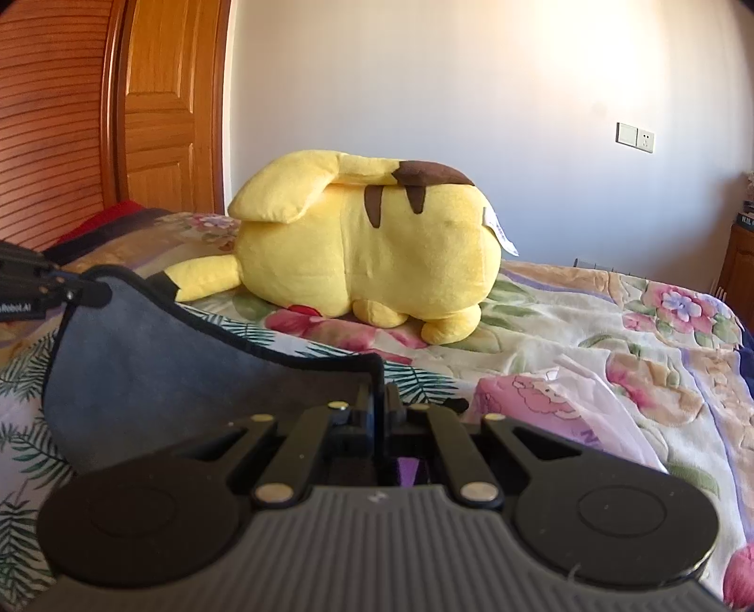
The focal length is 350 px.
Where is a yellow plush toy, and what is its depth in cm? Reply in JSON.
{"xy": [389, 241], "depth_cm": 40.9}
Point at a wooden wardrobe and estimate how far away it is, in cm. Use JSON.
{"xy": [150, 92], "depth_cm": 101.0}
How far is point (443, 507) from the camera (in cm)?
5.2
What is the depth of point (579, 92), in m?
0.949
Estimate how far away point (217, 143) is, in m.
1.483
